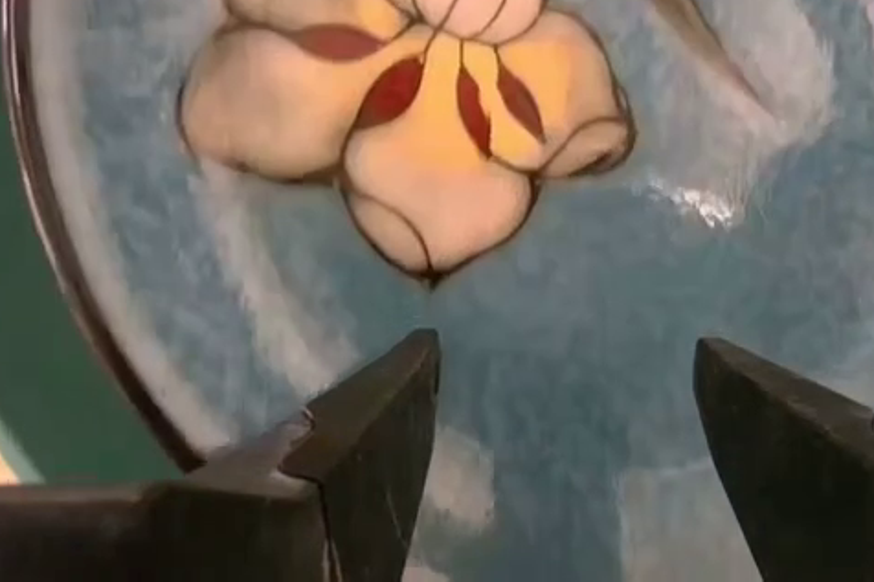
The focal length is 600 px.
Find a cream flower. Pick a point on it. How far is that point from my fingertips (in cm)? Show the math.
Where the fingertips would meet: at (569, 361), depth ≈ 11.0 cm
Cream flower: at (392, 76), depth ≈ 12.4 cm
Ahead = object depth - fingertip depth = 12.4 - 11.0 = 1.4 cm
Right of the fingertips ≈ -3.5 cm
Down from the fingertips ≈ -5.7 cm
Straight-line distance = √(ahead² + right² + down²) = √(1.4² + (-3.5)² + (-5.7)²) = 6.8 cm
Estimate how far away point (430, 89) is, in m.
0.125
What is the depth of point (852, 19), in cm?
12.9
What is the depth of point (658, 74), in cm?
12.9
